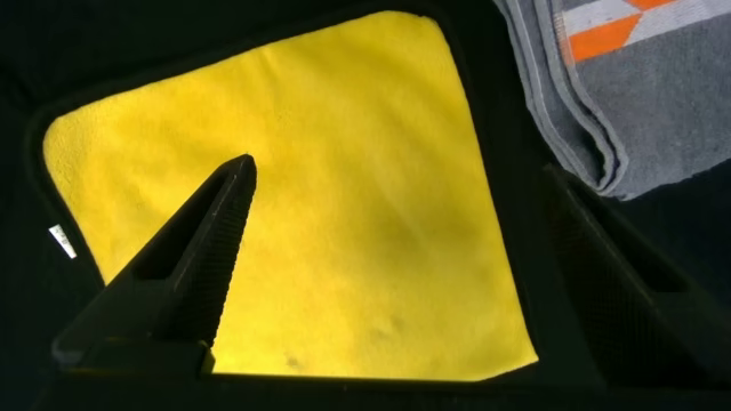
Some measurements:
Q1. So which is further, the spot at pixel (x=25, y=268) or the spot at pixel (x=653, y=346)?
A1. The spot at pixel (x=25, y=268)

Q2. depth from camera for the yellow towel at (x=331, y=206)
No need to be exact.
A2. ~26 centimeters

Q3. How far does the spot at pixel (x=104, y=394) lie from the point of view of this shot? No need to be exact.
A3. ~5 centimeters

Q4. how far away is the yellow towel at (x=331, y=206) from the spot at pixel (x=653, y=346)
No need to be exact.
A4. ~20 centimeters

